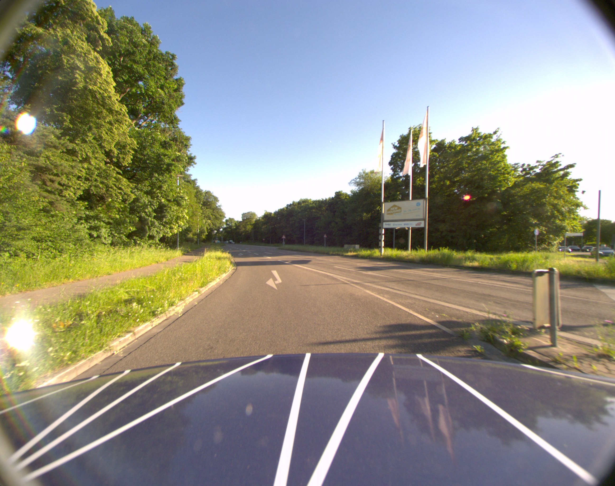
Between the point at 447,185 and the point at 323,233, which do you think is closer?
the point at 447,185

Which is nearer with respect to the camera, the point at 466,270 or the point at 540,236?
the point at 466,270

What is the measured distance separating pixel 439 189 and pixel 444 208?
5.55m

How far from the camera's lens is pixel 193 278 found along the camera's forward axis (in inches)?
316

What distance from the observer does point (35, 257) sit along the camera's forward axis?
8596mm

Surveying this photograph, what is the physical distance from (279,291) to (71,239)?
11.2 meters

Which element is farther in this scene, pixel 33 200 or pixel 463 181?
pixel 463 181

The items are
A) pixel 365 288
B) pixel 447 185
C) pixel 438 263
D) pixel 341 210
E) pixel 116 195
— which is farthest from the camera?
pixel 341 210

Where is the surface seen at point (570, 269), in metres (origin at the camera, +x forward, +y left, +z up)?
(8.55, -10.35, -0.97)

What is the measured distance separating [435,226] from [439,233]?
3.64 feet

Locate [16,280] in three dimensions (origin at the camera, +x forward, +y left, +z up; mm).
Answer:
(6180, 8360, -1009)

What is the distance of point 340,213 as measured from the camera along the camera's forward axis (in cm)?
5698

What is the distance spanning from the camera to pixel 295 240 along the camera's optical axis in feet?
253

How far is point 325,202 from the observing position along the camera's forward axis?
74.1m

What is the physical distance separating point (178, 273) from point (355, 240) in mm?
40596

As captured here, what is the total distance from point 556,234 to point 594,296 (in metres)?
28.0

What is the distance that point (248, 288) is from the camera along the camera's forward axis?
8.11m

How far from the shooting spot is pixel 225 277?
10631mm

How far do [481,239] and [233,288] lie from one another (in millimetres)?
33557

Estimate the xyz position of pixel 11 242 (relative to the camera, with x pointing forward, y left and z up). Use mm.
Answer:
(7159, 9850, 95)

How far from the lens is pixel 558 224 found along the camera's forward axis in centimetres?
2502

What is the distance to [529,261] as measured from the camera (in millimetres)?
10076

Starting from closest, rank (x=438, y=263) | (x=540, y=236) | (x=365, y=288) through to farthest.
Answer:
(x=365, y=288) < (x=438, y=263) < (x=540, y=236)
